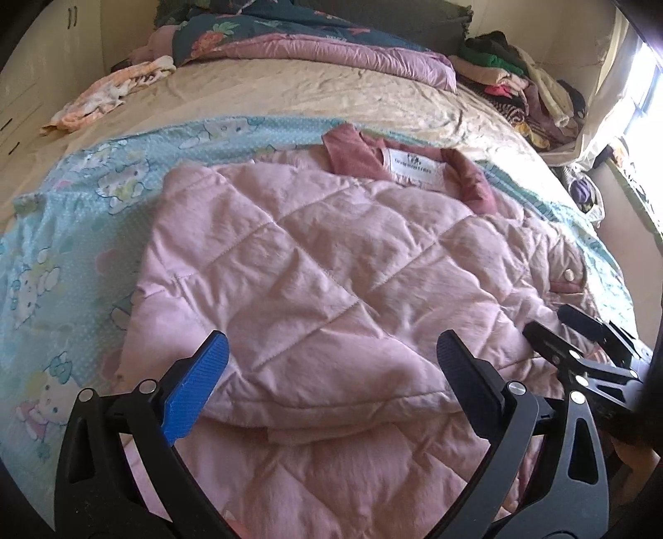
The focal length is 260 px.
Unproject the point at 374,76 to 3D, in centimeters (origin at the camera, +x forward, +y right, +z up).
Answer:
(70.5, 15.0, 65.4)

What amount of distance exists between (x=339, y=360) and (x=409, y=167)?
0.860 feet

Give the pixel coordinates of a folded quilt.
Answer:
(331, 49)

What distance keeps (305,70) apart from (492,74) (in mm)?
1141

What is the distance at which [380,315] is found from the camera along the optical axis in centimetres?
12.8

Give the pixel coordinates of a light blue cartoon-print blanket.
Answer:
[74, 231]

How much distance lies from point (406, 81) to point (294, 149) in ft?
2.586

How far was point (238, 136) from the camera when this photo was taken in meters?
0.309

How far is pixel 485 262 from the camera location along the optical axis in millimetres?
155

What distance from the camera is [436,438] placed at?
0.127 m

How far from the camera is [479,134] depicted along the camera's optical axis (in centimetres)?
55.5

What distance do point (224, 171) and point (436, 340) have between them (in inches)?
7.32

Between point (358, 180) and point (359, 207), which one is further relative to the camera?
point (358, 180)

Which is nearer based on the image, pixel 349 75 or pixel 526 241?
pixel 526 241

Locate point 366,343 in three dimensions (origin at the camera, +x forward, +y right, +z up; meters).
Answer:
(0.116, 0.017, -0.038)

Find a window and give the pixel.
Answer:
(646, 95)

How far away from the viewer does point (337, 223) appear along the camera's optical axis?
157 mm

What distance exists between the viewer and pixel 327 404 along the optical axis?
101 millimetres

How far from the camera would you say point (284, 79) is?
21.26 inches

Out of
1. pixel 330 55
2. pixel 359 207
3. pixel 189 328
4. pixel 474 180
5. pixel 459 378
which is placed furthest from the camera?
pixel 330 55

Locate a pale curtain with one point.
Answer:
(597, 120)
